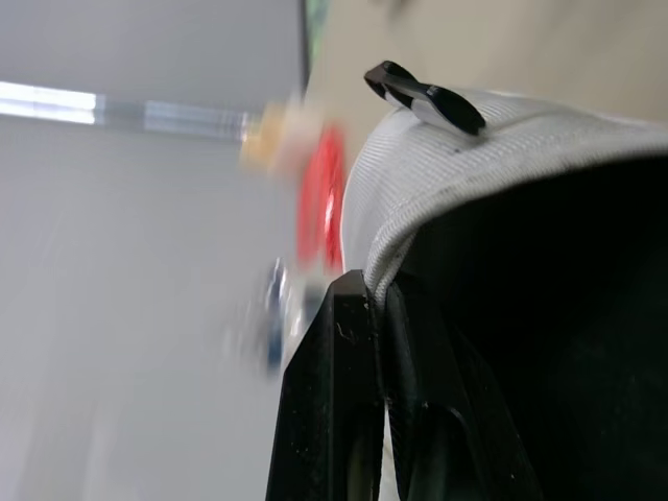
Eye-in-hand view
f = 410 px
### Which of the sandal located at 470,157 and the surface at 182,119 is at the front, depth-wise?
I'd say the sandal located at 470,157.

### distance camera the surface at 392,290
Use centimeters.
Approximately 7.8 centimeters.

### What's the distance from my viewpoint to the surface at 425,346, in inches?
Roughly 2.6 inches from the viewpoint.

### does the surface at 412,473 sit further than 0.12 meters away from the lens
no

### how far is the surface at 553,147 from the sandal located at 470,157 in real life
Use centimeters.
I'd say 1.4 centimeters.

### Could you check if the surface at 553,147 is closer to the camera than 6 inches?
yes

